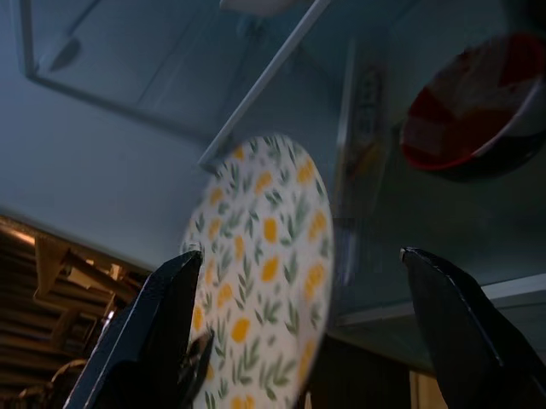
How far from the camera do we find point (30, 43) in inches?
13.02

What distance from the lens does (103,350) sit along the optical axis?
0.066 metres

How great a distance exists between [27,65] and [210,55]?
20.0 cm

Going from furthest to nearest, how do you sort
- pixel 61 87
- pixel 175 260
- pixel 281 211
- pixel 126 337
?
pixel 61 87
pixel 281 211
pixel 175 260
pixel 126 337

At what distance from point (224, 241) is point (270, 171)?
7.4 centimetres

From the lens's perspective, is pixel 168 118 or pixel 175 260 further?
pixel 168 118

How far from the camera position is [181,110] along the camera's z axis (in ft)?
1.294

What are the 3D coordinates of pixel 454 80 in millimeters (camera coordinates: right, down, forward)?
(176, -114, 333)

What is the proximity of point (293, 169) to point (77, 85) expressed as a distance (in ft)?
0.844

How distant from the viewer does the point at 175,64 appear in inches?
16.33

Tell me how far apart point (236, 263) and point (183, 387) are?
0.312 ft

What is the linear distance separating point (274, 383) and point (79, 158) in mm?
267

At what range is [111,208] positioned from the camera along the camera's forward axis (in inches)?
12.57

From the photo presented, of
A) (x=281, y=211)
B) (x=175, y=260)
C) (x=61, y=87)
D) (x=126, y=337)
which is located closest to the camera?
(x=126, y=337)

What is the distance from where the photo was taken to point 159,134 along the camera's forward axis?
14.60 inches

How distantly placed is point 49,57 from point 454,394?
0.412 metres

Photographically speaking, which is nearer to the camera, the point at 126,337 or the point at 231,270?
the point at 126,337

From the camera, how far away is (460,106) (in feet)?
1.106

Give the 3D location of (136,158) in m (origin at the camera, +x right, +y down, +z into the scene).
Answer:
(-0.138, -0.040, 0.348)

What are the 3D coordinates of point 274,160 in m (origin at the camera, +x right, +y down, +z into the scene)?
(0.001, -0.028, 0.253)

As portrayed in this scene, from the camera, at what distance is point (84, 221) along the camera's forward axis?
11.96 inches

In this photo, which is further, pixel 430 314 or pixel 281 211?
pixel 281 211

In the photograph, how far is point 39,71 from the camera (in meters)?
0.330
